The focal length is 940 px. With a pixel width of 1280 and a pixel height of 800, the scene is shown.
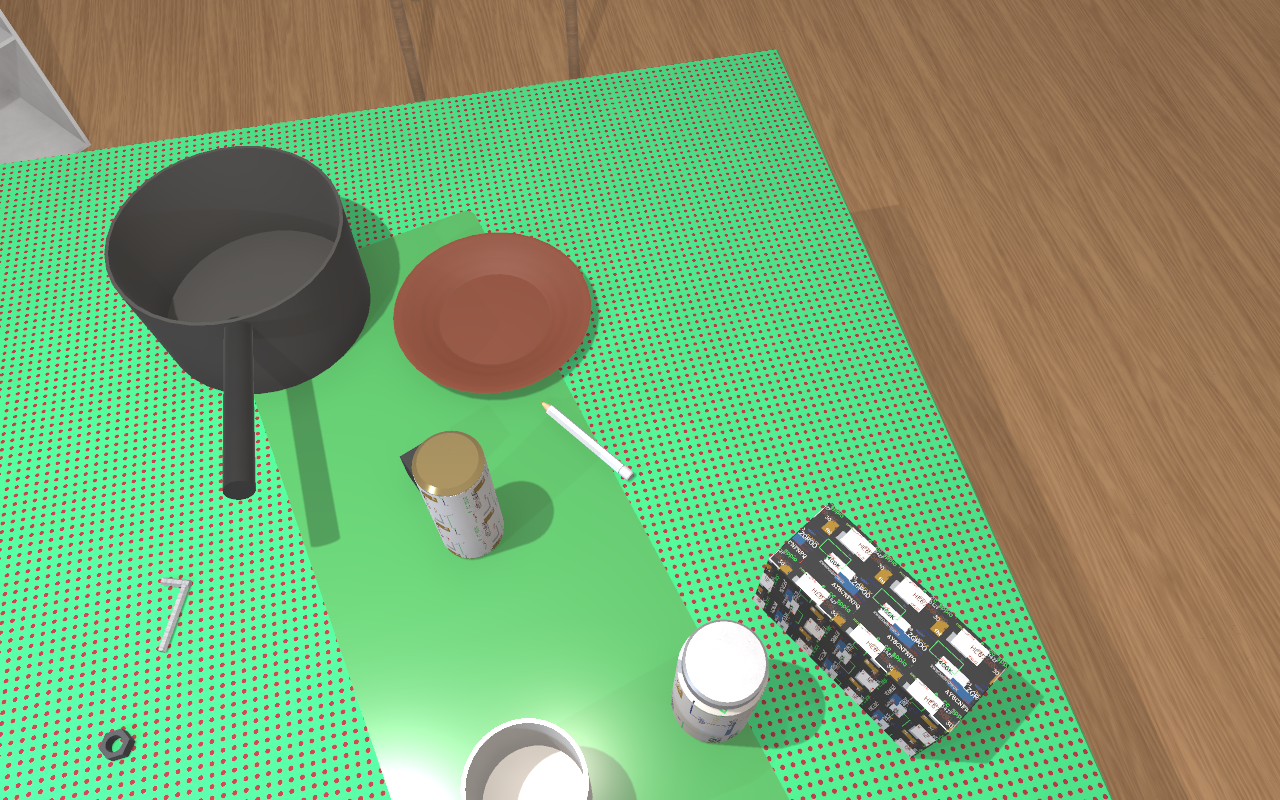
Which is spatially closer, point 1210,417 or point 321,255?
point 321,255

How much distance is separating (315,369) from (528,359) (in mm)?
195

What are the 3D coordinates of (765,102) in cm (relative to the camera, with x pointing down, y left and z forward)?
(-33.7, -14.2, 105.8)

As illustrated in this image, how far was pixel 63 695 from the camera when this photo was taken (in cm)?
72.2

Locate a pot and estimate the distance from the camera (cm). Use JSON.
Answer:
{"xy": [239, 264], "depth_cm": 92.8}

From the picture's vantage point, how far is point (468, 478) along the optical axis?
2.202 ft

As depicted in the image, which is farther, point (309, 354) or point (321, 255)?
point (321, 255)

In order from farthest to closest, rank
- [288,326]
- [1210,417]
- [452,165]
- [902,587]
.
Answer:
[1210,417] → [452,165] → [288,326] → [902,587]

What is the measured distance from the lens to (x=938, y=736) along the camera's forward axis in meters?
0.641

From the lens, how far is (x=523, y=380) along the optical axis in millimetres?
849

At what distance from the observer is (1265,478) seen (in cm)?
179.3

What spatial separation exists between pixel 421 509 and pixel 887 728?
41.7cm

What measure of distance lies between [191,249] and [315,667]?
0.438 m

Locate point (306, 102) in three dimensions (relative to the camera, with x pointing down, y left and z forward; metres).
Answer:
(-0.721, 0.808, 2.267)

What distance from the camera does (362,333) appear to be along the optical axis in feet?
2.931

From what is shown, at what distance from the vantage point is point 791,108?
1.054m

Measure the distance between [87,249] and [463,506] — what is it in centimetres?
54.4

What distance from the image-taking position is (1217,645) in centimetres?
162.9

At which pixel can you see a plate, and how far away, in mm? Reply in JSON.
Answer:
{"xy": [492, 312], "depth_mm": 903}
